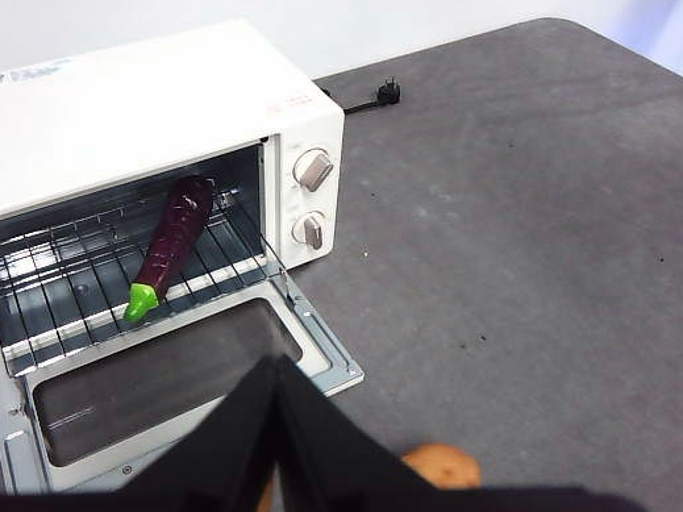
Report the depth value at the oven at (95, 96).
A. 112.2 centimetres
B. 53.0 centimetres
B
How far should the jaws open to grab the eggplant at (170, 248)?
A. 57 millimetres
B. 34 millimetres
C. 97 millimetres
B
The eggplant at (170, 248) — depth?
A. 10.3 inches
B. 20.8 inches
B
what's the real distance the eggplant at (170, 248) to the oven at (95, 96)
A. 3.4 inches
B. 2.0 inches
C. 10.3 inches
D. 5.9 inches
D
